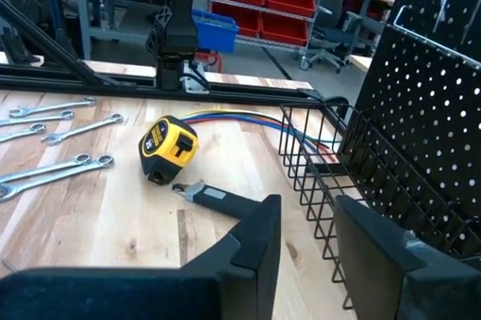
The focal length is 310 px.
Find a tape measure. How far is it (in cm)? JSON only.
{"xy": [168, 144], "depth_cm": 40.9}
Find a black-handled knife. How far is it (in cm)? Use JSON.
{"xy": [233, 205], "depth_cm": 40.6}
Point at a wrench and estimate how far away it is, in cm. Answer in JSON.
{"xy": [8, 189], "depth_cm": 36.8}
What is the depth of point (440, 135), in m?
0.343
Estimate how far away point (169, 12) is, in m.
0.559
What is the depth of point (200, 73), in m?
0.678
